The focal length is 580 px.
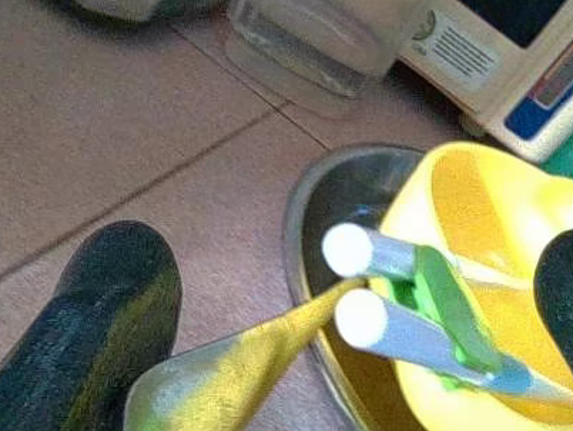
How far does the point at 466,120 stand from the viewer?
31.8 centimetres

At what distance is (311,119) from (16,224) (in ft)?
0.483

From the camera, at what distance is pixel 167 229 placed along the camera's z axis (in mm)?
185

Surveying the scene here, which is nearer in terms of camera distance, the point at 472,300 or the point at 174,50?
the point at 472,300

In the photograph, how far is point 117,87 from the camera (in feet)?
0.724

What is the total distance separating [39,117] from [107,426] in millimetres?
150

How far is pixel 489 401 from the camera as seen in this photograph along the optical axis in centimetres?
11.7

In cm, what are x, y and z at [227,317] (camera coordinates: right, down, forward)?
(-1.7, 3.0, 17.0)

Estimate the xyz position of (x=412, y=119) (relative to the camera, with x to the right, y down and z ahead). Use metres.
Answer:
(0.069, -0.052, 0.311)

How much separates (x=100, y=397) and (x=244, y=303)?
11.1cm

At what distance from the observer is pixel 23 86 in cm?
19.9

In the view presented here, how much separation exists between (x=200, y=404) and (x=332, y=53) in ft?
0.729

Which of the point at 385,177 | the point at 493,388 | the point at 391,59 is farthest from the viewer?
the point at 391,59

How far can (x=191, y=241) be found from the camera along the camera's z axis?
18.6 cm

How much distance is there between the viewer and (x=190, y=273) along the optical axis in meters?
0.177

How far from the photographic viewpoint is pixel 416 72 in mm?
312

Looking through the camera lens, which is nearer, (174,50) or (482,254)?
(482,254)
